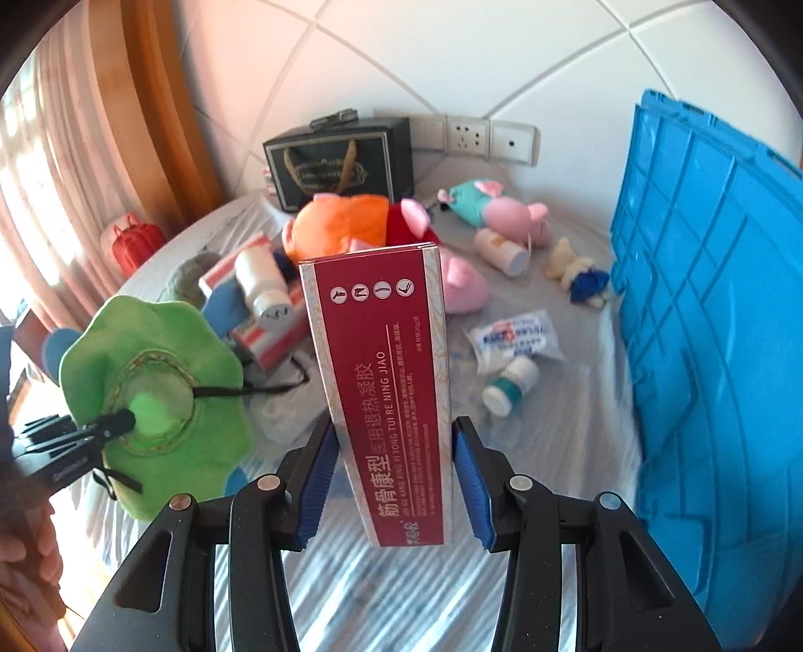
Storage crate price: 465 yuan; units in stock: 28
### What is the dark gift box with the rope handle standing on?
The dark gift box is standing on the table.

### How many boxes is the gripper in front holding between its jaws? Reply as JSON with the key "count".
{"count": 1}

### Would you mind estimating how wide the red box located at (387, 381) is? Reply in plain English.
It measures about 45 mm.

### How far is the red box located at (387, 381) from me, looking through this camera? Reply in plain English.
109 mm, roughly.

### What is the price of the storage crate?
The storage crate costs 465 yuan.

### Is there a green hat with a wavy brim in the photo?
Yes, there is a green hat with a wavy brim.

